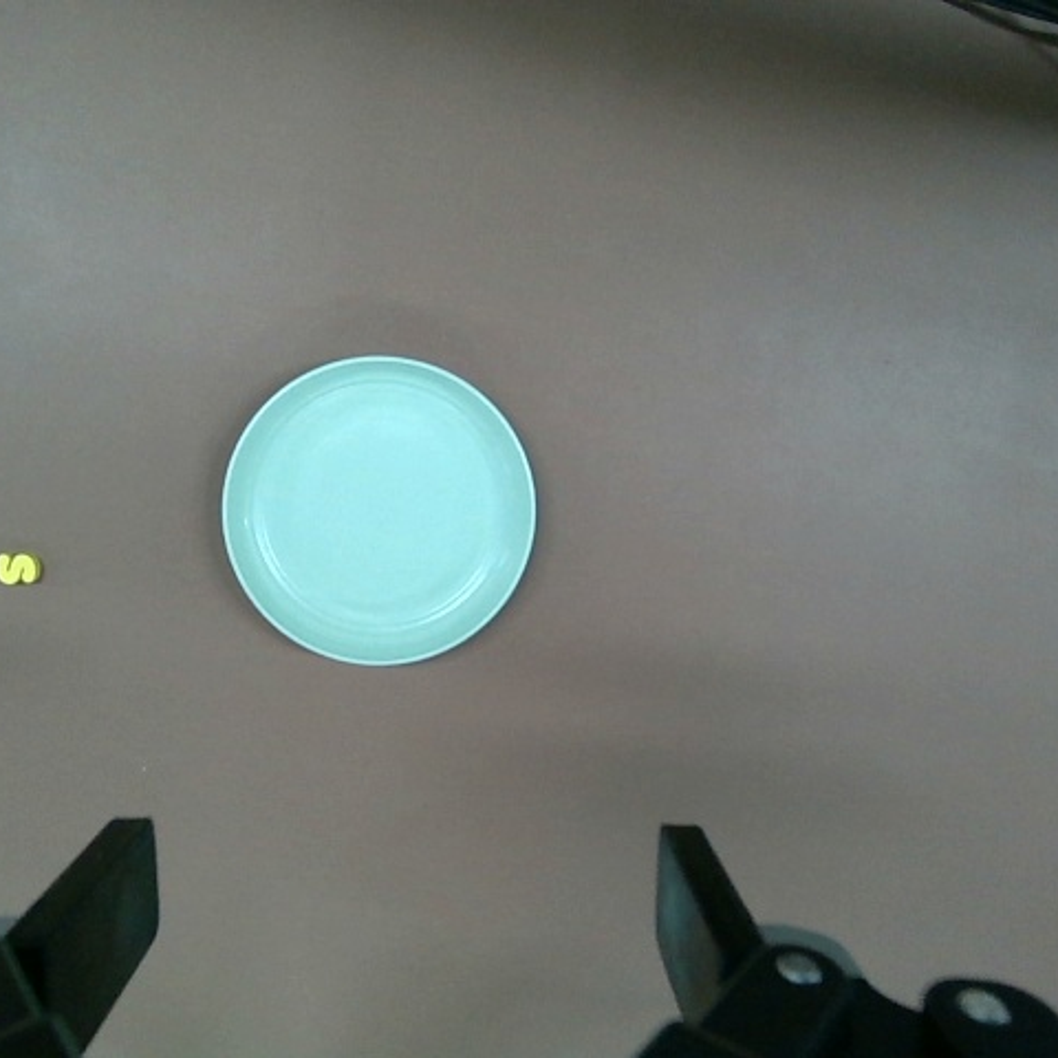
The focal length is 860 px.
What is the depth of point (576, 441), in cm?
57.4
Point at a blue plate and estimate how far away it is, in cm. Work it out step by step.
Pixel: (380, 483)
Endpoints: (223, 511), (534, 511)
Span in pixels = 534 - 223 = 311 px
Real span ≈ 19.8 cm
Distance from the camera = focal length · real span / span in pixels = 860 · 19.8 / 311 = 54.8 cm
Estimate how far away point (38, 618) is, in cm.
55.7
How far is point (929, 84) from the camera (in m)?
0.56
